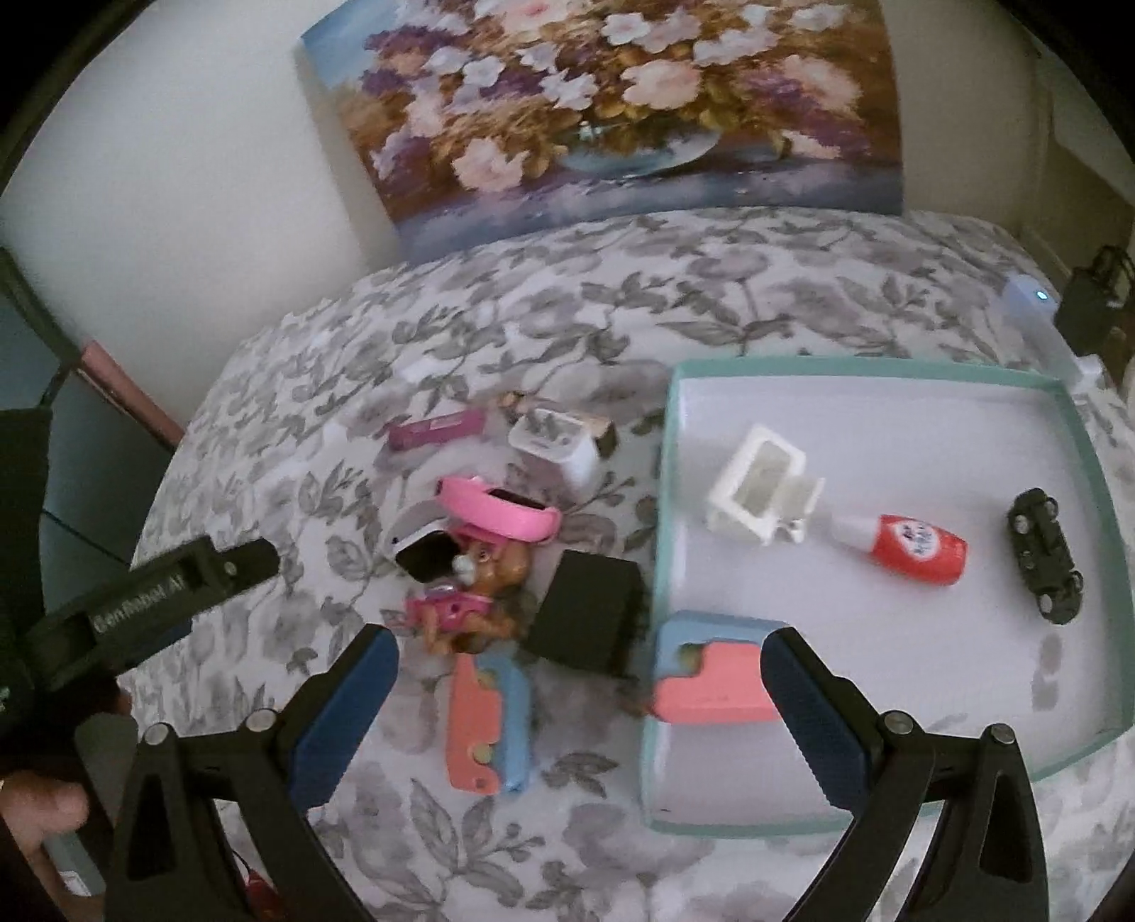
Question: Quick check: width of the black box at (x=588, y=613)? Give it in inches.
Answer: 1.8 in

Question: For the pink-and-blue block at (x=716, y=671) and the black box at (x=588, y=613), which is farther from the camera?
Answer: The black box

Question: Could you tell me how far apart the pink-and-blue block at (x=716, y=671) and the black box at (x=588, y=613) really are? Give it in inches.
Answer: 2.5 in

